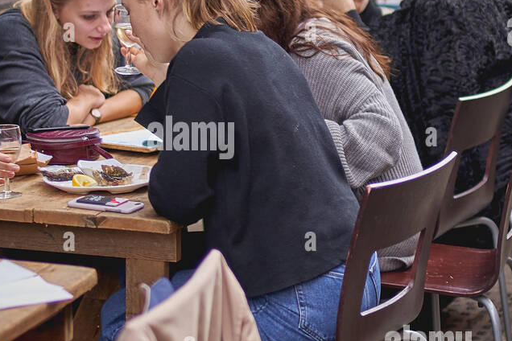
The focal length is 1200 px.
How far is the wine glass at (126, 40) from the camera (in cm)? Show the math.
Opposite edges: (115, 5), (136, 69)
True span ≈ 23.1 cm
Apparent span = √((136 − 115)² + (69 − 5)²) = 67 px
Distance = focal length × true span / apparent span = 1200 × 23.1 / 67 = 413.7 cm
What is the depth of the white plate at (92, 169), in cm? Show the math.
Opposite edges: (40, 174), (149, 174)
True span ≈ 27.7 cm
Apparent span = 149 − 40 = 109 px
Distance = focal length × true span / apparent span = 1200 × 27.7 / 109 = 305.0 cm
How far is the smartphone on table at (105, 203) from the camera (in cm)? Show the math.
Opposite edges: (71, 199), (142, 209)
True span ≈ 17.5 cm
Apparent span = √((142 − 71)² + (209 − 199)²) = 72 px
Distance = focal length × true span / apparent span = 1200 × 17.5 / 72 = 291.7 cm
